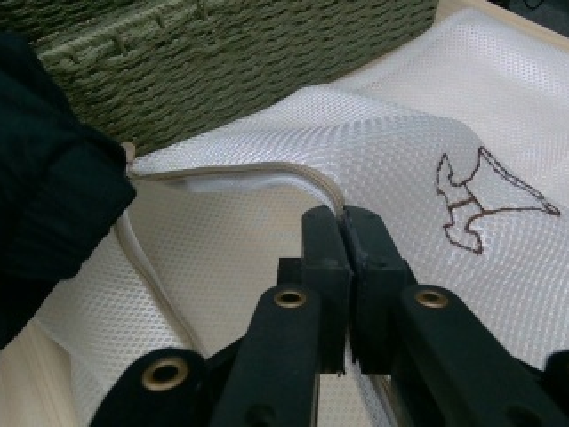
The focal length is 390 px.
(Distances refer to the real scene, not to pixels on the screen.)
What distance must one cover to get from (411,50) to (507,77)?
0.089m

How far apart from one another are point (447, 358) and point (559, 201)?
25.9 cm

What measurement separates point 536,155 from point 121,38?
0.964 feet

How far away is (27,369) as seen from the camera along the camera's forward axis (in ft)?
0.784

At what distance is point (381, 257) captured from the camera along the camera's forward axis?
0.082 metres

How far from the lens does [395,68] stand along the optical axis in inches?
13.84

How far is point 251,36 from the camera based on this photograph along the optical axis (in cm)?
27.5

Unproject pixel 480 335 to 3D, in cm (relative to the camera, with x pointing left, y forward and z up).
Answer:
(-3.2, 6.1, -2.0)

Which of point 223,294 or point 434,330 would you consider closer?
point 434,330

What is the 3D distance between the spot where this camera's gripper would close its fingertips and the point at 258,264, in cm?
14.2

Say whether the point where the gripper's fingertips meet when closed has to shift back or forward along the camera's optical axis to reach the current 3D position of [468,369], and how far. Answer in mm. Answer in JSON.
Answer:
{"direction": "back", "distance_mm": 58}

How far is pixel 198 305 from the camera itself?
0.240 metres

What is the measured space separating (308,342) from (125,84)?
9.44 inches

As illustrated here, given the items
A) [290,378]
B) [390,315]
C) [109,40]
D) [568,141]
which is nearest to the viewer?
[290,378]

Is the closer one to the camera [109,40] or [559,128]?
[109,40]

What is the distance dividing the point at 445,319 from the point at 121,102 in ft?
0.826

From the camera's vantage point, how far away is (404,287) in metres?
0.078

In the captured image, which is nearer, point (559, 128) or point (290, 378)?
point (290, 378)

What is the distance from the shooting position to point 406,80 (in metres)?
0.342

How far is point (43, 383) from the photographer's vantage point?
0.233 metres

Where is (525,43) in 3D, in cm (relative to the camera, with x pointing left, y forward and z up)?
(-21.8, 33.6, 15.4)

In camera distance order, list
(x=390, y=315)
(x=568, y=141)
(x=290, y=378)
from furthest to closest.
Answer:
(x=568, y=141), (x=390, y=315), (x=290, y=378)

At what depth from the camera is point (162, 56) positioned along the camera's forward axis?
0.823 feet

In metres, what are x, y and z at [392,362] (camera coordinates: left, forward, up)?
(-0.022, 0.078, -0.031)

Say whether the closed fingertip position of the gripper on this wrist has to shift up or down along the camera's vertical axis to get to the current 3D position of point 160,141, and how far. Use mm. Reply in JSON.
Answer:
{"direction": "up", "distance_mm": 63}

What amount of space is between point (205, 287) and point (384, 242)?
0.176m

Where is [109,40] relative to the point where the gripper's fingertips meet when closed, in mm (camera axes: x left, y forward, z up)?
(116, 117, 110)
